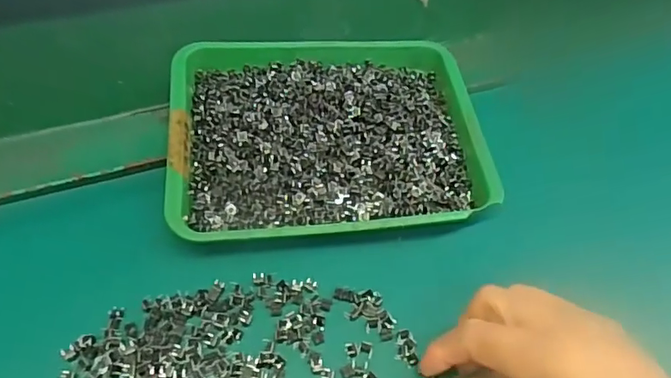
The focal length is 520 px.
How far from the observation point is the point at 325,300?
1.019 ft

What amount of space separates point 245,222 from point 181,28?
0.23m

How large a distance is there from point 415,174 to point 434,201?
0.073 feet

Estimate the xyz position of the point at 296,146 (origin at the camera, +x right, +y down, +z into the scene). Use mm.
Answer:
(-27, -29, 356)

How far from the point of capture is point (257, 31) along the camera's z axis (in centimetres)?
47.4

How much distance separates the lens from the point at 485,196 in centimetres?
35.0

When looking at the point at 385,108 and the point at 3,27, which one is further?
the point at 3,27

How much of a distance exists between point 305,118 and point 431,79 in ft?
0.39

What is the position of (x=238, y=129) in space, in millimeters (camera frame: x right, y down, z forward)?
(-66, -41, 357)

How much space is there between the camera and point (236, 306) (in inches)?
11.96

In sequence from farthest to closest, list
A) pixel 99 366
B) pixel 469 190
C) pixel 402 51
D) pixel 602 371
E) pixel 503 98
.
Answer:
pixel 503 98, pixel 402 51, pixel 469 190, pixel 99 366, pixel 602 371

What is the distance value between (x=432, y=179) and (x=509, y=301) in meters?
0.12

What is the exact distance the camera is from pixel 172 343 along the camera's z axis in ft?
0.94

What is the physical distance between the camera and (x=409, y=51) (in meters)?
0.42

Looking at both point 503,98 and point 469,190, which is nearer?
point 469,190

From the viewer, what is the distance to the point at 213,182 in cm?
34.1

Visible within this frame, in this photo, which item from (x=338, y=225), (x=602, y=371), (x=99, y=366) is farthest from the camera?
(x=338, y=225)

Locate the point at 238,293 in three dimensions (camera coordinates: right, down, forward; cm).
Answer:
(-5.7, 6.2, 30.9)

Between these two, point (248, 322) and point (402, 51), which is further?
point (402, 51)

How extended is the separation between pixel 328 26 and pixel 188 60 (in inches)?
5.92

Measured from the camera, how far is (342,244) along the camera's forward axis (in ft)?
1.06

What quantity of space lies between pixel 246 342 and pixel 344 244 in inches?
3.21

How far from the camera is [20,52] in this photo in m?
0.42
